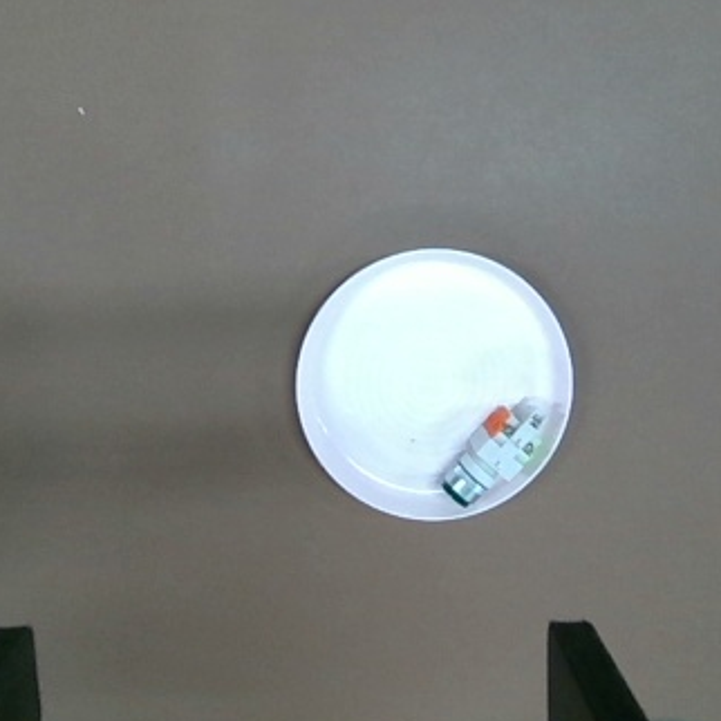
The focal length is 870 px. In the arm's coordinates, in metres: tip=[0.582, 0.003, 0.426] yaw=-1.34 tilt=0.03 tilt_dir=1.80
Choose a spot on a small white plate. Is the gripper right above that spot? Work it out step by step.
Small white plate: at (437, 334)
Going straight down, the gripper lands at: (347, 341)
Error right in the image: about 0.060 m
Error up in the image: about 0.003 m
Image right, in the arm's axes = (cos(yaw), sin(yaw)) = (cos(-1.34), sin(-1.34)) = (0.229, -0.973)
Image up, in the arm's axes = (-sin(yaw), cos(yaw)) = (0.973, 0.229)
Move = error right * image right + error up * image up = 0.060 * (0.229, -0.973) + 0.003 * (0.973, 0.229) = (0.017, -0.058) m
New position = tip + move = (0.582, 0.003) + (0.017, -0.058) = (0.599, -0.055) m
Length of the move = sqrt(0.017^2 + (-0.058)^2) = 0.060 m
Lined up (within 0.02 m)? 0.060 >= 0.02, so no
